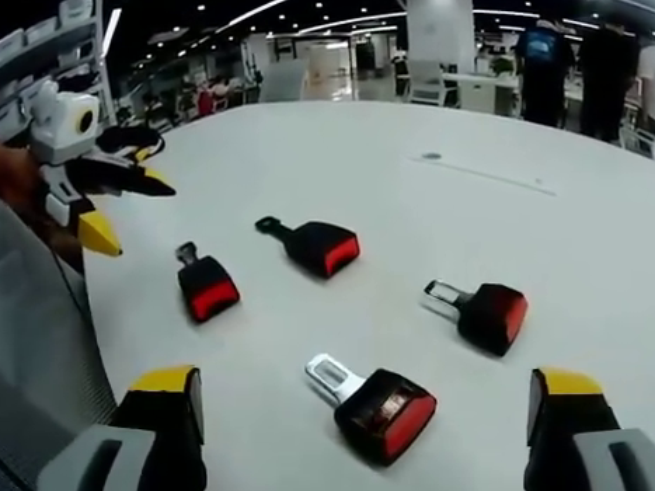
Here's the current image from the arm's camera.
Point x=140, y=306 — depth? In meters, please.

0.305 meters

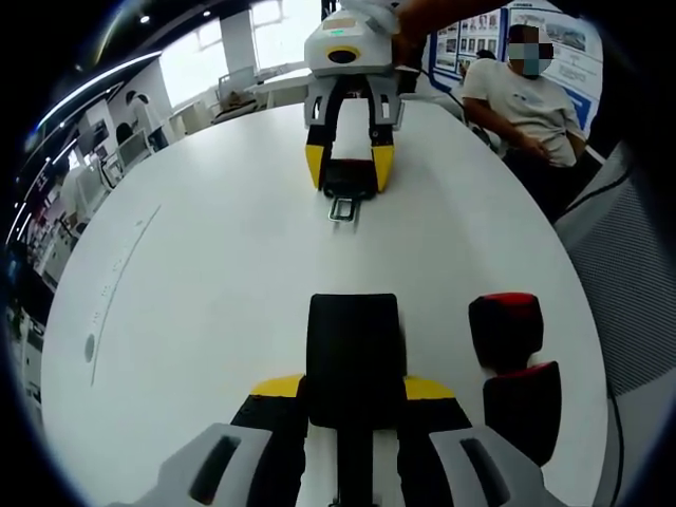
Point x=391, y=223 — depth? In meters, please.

0.198 meters

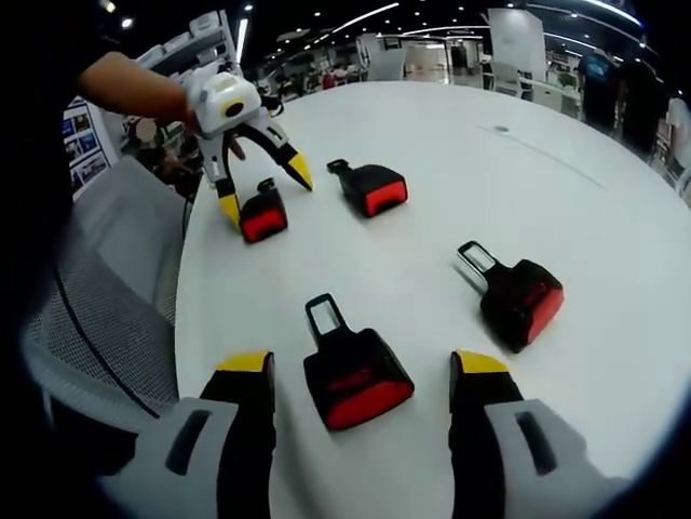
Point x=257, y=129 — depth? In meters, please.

0.235 meters

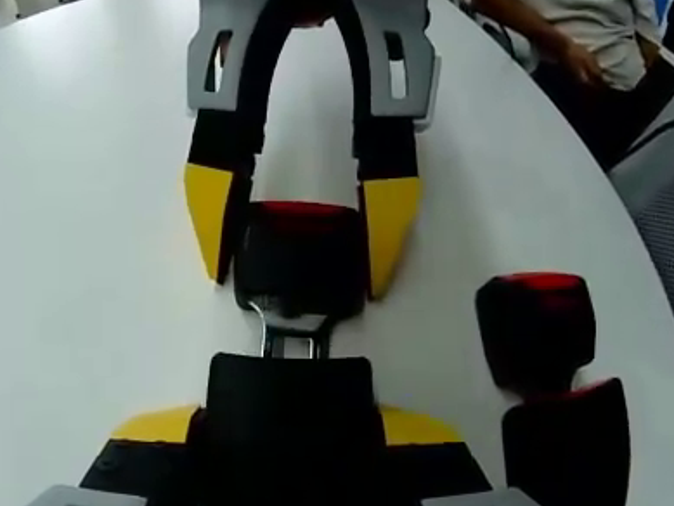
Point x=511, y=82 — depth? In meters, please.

0.315 meters

